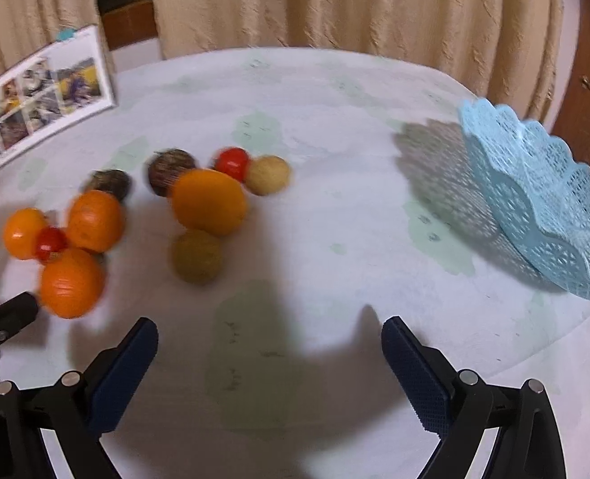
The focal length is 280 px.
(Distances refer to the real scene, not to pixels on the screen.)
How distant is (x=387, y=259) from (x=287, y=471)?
114 millimetres

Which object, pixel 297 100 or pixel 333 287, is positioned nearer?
pixel 333 287

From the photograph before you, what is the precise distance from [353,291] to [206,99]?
0.266 metres

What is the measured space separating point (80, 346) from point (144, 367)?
0.187ft

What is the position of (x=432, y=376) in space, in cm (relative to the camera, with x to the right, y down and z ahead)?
(4.3, 4.1, 6.9)

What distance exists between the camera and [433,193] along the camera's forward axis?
0.590 ft

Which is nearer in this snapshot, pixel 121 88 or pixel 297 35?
pixel 121 88

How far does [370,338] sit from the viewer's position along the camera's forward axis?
0.380 ft

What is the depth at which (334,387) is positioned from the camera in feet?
0.335

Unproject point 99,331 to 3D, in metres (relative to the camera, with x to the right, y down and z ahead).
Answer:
(-0.099, 0.048, 0.110)

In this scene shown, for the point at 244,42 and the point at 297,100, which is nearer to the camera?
the point at 297,100

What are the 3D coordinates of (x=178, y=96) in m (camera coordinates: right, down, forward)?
(-0.141, -0.181, 0.290)

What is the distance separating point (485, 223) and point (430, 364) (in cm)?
13.9

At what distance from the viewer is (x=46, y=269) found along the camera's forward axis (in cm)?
9.6

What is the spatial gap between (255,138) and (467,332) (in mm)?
205

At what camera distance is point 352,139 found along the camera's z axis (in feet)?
0.721

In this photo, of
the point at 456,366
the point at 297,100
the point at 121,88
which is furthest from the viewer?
the point at 121,88

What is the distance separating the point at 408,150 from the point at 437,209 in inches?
2.74

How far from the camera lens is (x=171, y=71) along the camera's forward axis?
0.340 metres

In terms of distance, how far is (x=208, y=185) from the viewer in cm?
13.5

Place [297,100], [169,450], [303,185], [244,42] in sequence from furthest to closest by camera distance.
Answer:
[244,42] > [297,100] > [303,185] > [169,450]

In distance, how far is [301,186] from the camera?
0.585 feet

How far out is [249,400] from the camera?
9.8cm
